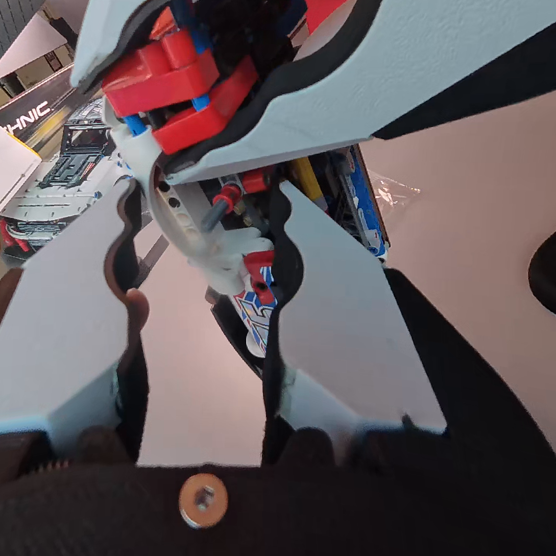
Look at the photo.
What's the distance from my viewpoint to pixel (321, 96)? -> 9.3 cm.
The Lego car at pixel (178, 90) is further than pixel (383, 439) by how much? -> 3.2 cm.
how far is it the table at pixel (512, 206) to the Lego car at pixel (178, 90) -> 37.0 cm.
